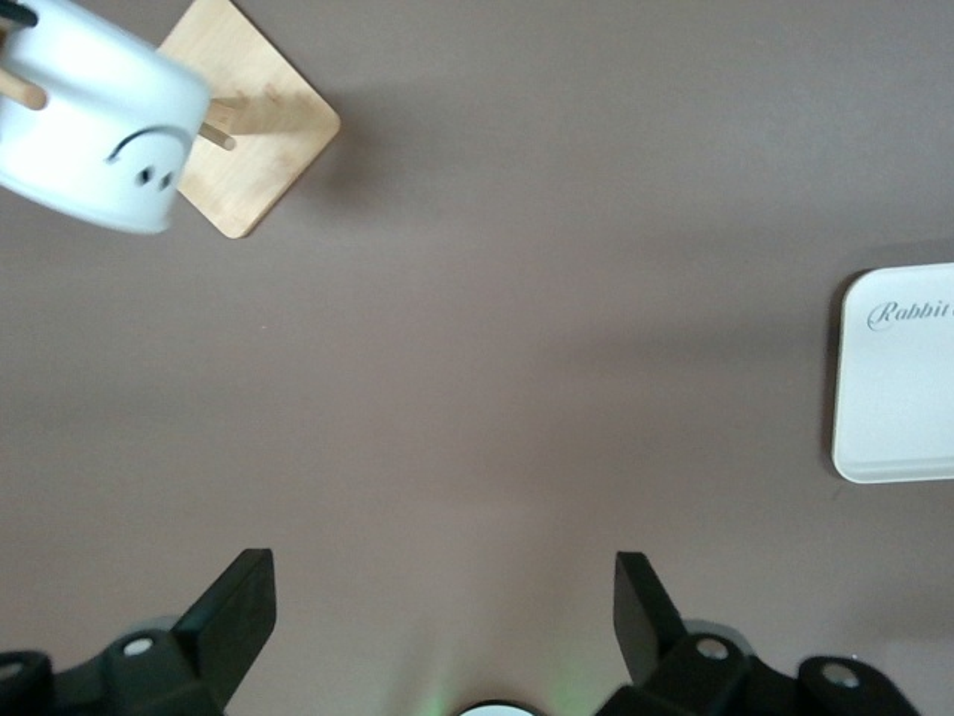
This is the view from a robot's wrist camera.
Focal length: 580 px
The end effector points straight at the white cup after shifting 178 mm to the left and 154 mm up.
